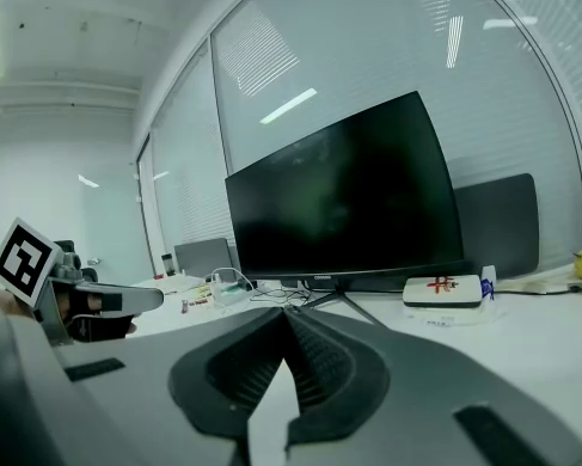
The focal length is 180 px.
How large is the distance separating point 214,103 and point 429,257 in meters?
1.148

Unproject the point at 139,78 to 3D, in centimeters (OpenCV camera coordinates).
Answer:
(-224.3, -226.0, 161.1)

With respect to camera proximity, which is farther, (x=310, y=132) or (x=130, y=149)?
(x=130, y=149)

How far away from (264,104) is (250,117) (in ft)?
0.303

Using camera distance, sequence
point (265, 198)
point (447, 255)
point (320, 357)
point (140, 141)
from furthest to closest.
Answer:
1. point (140, 141)
2. point (265, 198)
3. point (447, 255)
4. point (320, 357)

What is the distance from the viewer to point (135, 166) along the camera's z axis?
2041 millimetres

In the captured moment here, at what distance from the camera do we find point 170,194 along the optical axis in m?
1.304

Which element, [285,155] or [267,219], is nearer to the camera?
[285,155]

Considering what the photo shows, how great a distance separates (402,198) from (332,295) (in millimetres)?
326

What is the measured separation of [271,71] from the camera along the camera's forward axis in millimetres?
589

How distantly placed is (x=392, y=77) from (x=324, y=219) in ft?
1.530

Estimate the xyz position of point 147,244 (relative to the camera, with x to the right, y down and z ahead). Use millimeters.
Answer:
(-2026, 193, 2155)

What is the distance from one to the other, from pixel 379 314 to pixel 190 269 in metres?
1.234

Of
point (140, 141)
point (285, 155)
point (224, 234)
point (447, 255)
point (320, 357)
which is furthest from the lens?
point (140, 141)

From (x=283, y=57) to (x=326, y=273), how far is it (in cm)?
81.8

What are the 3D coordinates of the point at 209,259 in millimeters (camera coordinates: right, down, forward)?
(-471, 162, 996)

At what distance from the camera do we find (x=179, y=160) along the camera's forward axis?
112.5 cm

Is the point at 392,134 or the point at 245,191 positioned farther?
the point at 245,191

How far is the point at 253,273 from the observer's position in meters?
0.580

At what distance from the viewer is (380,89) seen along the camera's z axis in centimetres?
40.6

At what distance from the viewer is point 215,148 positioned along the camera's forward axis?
0.851m

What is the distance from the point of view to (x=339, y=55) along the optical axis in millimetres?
435

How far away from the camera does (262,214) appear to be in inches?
20.69
